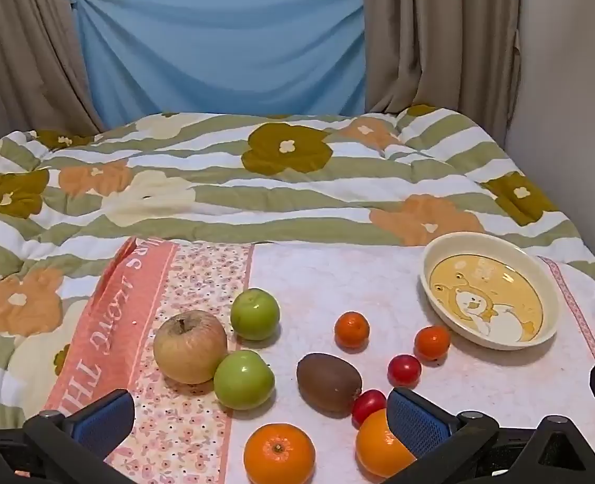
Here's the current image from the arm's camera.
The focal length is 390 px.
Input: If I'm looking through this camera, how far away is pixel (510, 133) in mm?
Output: 1465 mm
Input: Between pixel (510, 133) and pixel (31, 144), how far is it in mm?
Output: 1873 mm
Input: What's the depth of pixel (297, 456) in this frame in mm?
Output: 270 mm
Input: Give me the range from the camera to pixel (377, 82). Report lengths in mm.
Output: 1406 mm
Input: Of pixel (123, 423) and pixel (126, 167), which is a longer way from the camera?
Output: pixel (126, 167)
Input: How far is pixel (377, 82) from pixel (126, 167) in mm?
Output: 956 mm
